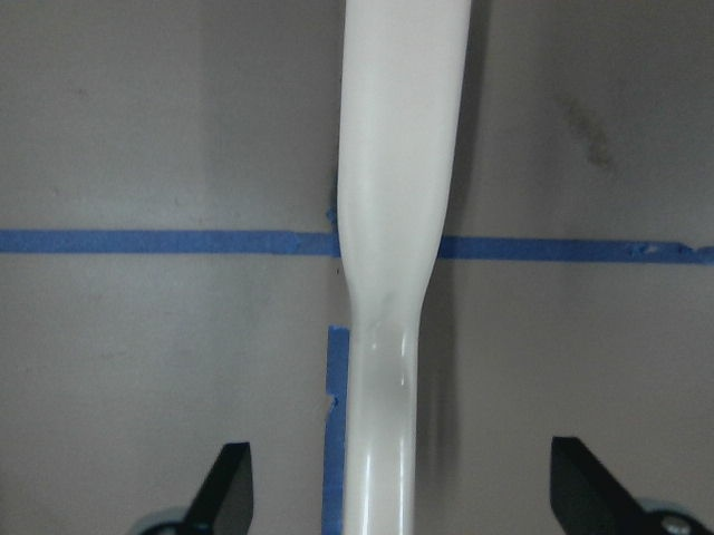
The depth at the point at (357, 391) is 19.9 centimetres.
In this photo, of the point at (577, 54) and the point at (59, 490), the one closer to the camera is the point at (577, 54).
Along the camera's viewing axis, the point at (661, 206) is 23.2 centimetres out.
In this image, the depth of the point at (449, 31) is roughly 16.9 centimetres.
